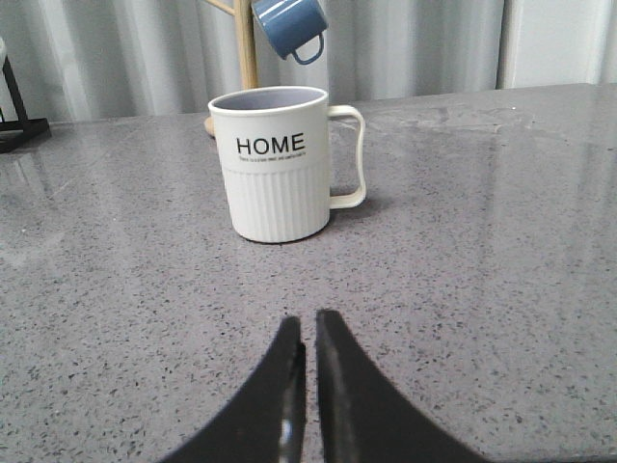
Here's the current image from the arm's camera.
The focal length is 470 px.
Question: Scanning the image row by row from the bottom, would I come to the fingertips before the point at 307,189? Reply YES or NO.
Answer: YES.

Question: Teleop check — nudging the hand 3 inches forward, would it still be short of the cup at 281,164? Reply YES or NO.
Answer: YES.

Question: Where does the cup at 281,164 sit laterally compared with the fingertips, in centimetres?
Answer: About 1.8 centimetres left, I think.

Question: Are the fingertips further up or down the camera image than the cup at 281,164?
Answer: The fingertips are further down in the camera image.

